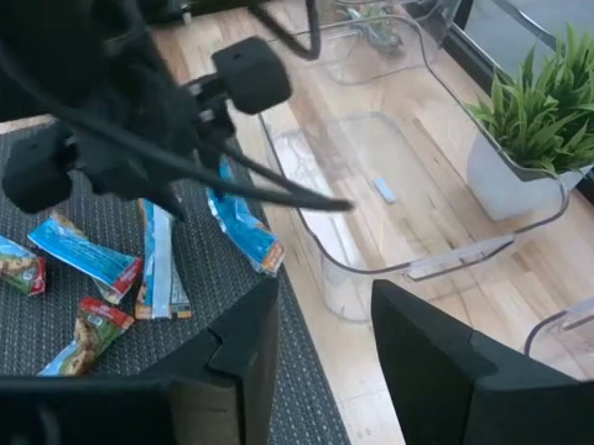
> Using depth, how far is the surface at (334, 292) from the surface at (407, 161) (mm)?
172 millimeters
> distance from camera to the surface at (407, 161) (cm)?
42.6 centimeters
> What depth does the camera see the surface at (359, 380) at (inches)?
11.8 inches
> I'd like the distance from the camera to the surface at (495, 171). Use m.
0.344 meters
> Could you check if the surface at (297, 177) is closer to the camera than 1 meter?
yes
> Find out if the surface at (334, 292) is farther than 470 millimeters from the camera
no
